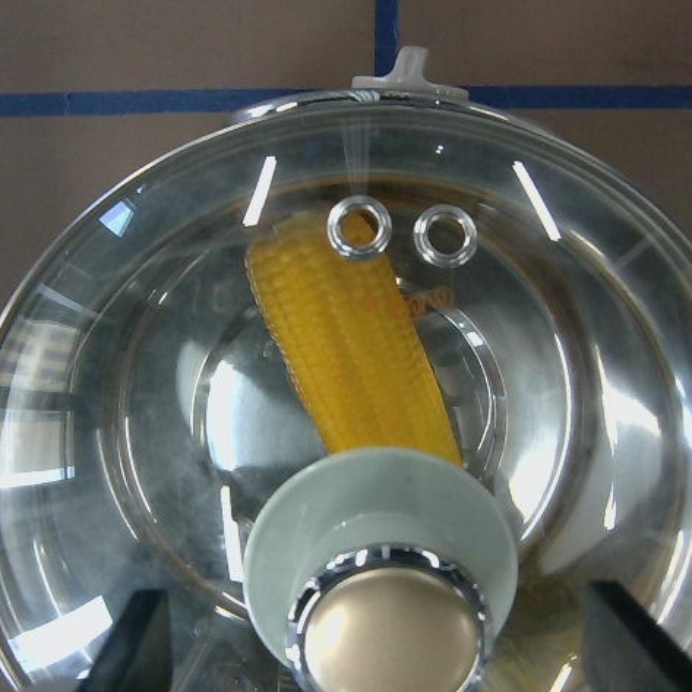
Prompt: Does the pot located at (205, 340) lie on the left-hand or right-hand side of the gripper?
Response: left

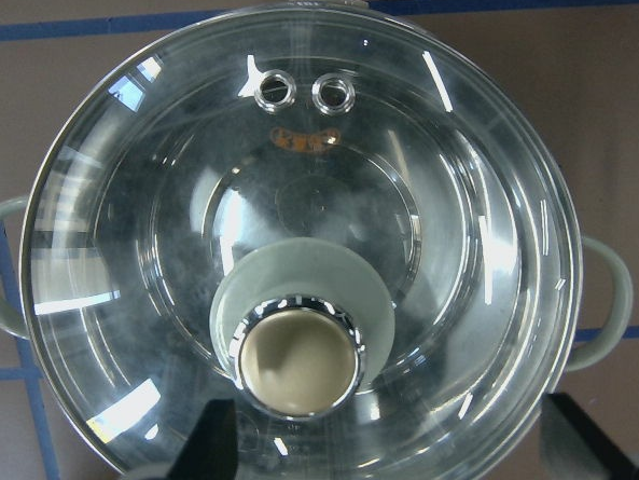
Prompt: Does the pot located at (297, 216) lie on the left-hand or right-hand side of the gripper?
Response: left

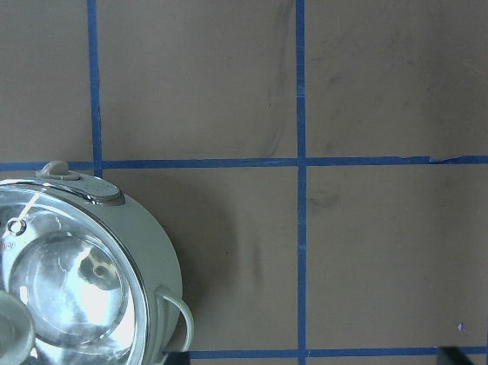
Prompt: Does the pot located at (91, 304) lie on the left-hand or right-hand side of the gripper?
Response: left

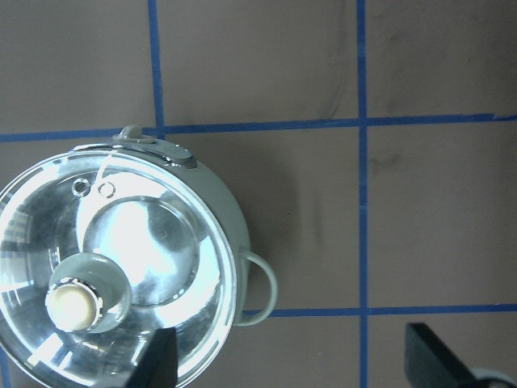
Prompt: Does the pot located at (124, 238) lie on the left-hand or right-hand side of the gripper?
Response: left

